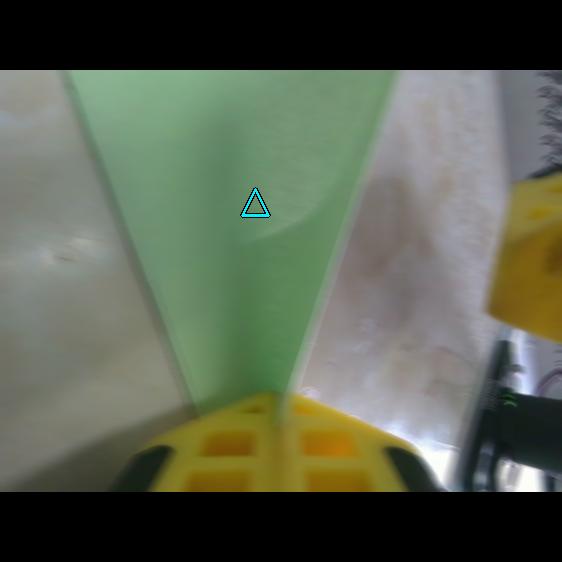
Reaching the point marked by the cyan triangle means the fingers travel 0 inches left, 2 inches up and 1 inch forward.
